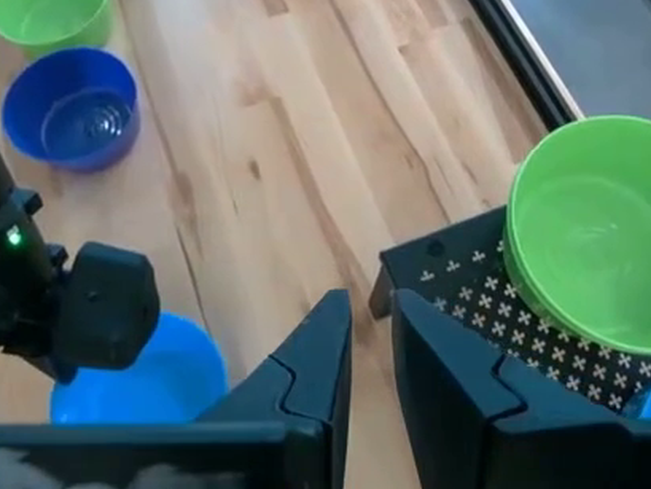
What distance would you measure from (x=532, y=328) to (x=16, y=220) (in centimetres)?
28.3

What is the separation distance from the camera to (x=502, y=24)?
1.699ft

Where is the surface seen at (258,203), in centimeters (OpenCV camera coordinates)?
(-6.0, -3.8, 47.1)

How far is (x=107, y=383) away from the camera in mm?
408

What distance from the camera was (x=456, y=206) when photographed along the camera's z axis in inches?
18.38

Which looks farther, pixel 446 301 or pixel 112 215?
pixel 112 215

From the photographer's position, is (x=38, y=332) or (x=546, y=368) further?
(x=38, y=332)

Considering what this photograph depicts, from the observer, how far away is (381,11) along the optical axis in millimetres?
540

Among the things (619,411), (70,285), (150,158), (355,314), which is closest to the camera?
(619,411)

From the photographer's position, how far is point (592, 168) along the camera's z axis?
0.28 metres

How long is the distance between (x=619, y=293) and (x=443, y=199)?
0.21 m

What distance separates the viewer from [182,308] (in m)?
0.44

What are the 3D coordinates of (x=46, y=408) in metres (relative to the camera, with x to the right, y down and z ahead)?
(-0.221, 0.130, 0.415)

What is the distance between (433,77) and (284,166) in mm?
177

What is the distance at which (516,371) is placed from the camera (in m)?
0.07

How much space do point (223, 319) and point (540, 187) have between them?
27.2 cm

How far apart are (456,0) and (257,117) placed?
0.825 ft

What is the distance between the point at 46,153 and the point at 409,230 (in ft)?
1.12

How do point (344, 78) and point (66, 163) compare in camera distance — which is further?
point (344, 78)

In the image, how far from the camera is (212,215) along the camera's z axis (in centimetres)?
46.7

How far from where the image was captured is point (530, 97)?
500mm

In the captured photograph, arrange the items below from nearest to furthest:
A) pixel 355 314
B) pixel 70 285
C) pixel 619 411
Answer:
pixel 619 411, pixel 70 285, pixel 355 314

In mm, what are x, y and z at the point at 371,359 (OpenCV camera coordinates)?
(38, 93, 424)
